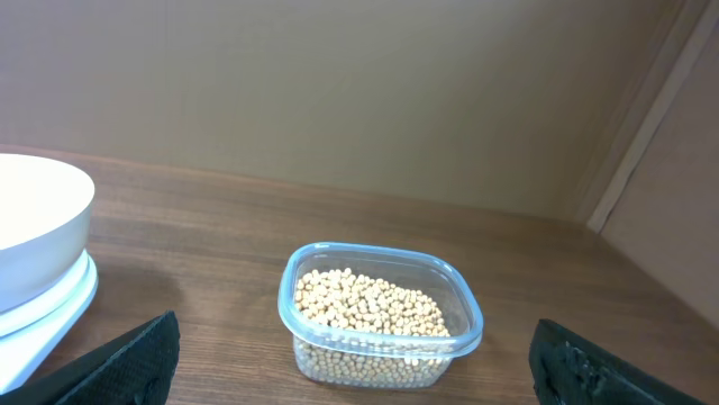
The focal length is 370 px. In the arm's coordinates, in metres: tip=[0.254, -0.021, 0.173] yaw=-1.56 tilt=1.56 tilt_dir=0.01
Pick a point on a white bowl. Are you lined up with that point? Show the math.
White bowl: pixel (46, 187)
Spot straight below the gripper: below the picture
Error right in the picture ≈ -0.265 m
Error up in the picture ≈ 0.225 m
Picture right, in the arm's axes = (cos(yaw), sin(yaw)) = (cos(-1.56), sin(-1.56)) = (0.011, -1.000)
Picture up, in the arm's axes = (-sin(yaw), cos(yaw)) = (1.000, 0.011)
Move = error right · picture right + error up · picture up = -0.265 · (0.011, -1.000) + 0.225 · (1.000, 0.011) = (0.222, 0.267) m
Target = tip + move = (0.254, -0.021) + (0.222, 0.267) = (0.476, 0.246) m
Distance to move = √(0.222² + 0.267²) = 0.347 m
Lined up (within 0.02 m)? 0.347 ≥ 0.02, so no
